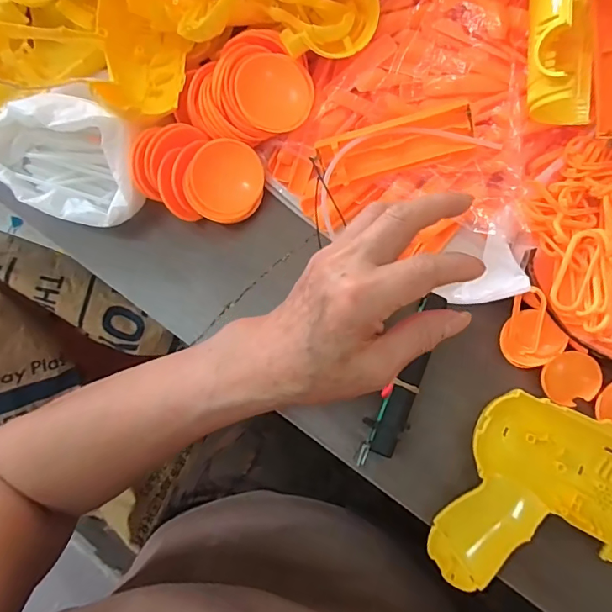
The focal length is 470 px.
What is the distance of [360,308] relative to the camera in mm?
211

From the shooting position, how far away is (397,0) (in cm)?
31.4

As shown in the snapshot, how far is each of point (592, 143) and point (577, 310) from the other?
0.118 m

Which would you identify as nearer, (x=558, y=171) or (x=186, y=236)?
(x=558, y=171)

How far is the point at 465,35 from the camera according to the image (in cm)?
30.1

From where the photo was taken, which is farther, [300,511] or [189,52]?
[300,511]

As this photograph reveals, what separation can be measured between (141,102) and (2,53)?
9.3 cm

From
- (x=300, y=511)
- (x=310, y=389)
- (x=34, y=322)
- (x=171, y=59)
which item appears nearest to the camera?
(x=310, y=389)

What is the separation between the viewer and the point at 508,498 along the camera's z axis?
0.316m

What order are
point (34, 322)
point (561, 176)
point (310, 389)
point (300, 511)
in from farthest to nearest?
point (34, 322) > point (300, 511) > point (561, 176) > point (310, 389)

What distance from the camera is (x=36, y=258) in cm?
54.7

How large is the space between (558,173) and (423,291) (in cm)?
17.4

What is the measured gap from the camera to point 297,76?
325 mm

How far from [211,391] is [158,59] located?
10.32 inches

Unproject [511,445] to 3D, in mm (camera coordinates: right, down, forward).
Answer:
(136, 90, 322)

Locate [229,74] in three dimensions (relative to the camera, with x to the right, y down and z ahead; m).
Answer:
(-0.055, -0.165, 0.317)

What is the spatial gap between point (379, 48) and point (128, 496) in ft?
2.098

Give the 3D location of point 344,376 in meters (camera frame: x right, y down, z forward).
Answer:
(0.019, 0.032, 0.231)

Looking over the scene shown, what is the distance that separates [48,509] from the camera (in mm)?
297

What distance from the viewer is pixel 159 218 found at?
375 millimetres

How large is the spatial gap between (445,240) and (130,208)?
0.242 meters

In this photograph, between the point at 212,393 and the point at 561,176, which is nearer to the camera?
the point at 212,393

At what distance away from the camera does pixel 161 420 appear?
0.263 meters
